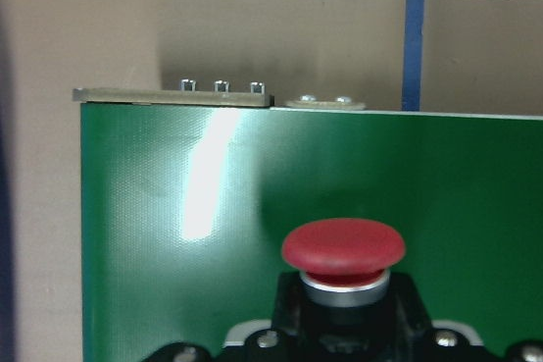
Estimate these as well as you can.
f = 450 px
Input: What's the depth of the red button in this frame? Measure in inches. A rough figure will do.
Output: 5 in
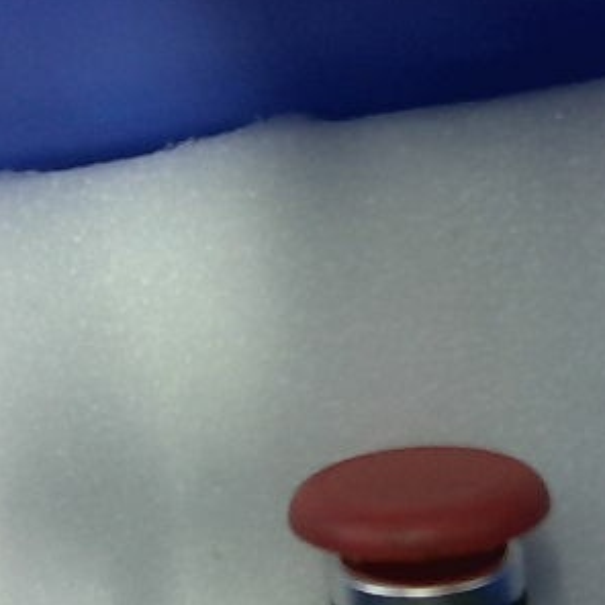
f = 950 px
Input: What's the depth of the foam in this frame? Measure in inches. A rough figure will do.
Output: 6 in
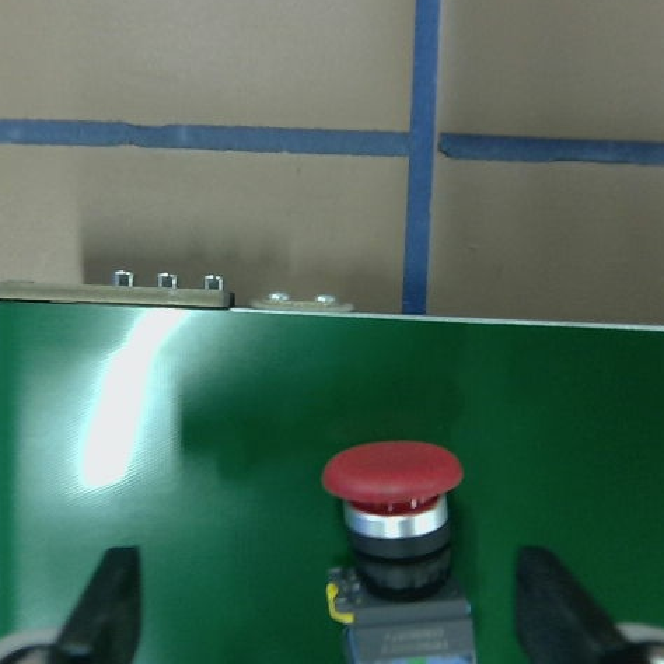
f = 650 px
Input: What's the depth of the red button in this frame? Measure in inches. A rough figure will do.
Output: 8 in
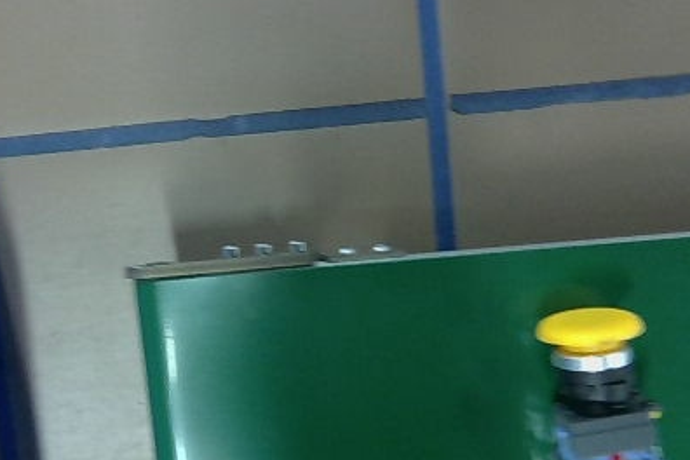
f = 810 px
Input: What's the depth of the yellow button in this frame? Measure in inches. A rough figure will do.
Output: 13 in
